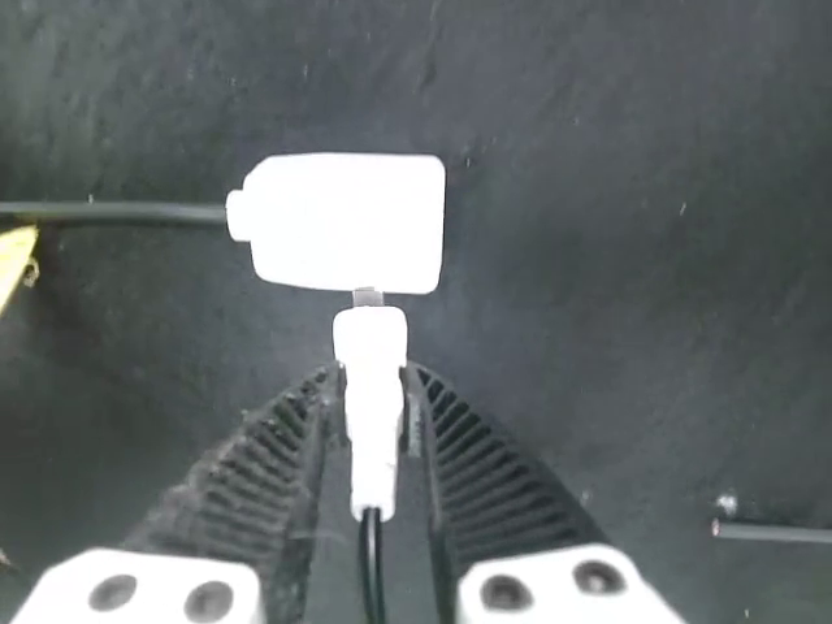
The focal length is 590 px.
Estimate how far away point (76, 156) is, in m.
0.16
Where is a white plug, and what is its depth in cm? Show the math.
Location: (369, 429)
Edges: (369, 307), (369, 506)
Size in the image = 506 - 307 = 199 px
True size ~ 4.2 cm
Distance from the camera = focal length * true size / size in the image = 590 * 4.2 / 199 = 12.5 cm
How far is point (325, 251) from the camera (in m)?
0.15
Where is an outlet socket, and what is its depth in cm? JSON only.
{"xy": [345, 221], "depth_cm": 14.6}
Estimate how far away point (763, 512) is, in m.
0.21
